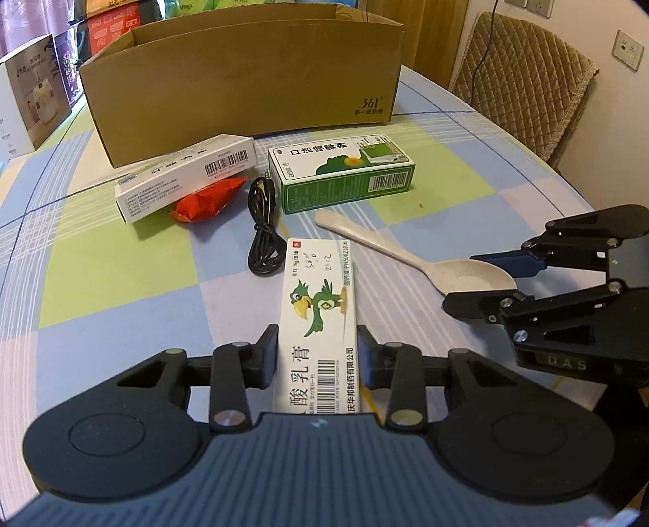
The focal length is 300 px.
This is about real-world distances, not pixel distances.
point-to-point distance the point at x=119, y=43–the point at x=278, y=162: 30 cm
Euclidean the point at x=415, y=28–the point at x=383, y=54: 68 cm
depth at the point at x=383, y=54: 26 cm
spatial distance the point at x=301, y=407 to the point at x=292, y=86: 28 cm
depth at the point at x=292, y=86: 27 cm
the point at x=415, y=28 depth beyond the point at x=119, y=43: 44 cm
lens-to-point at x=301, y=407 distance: 12 cm
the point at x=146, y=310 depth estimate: 18 cm
